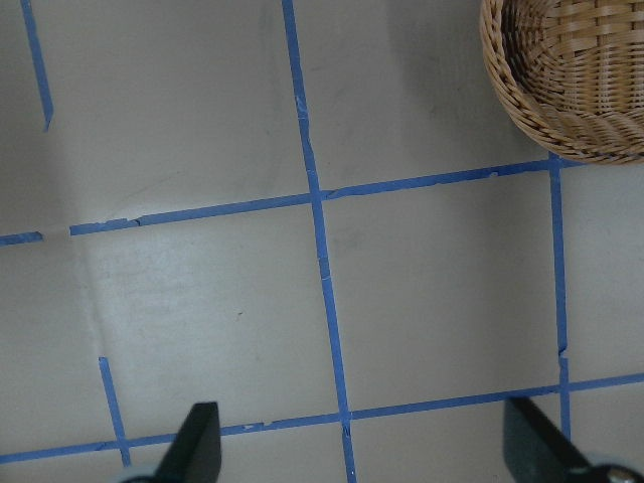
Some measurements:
For a student exercise: find the displacement, in the gripper frame, from the fingertips to the basket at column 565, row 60. [millimeters] Answer: right: 207 mm, then up: 192 mm, then forward: 289 mm
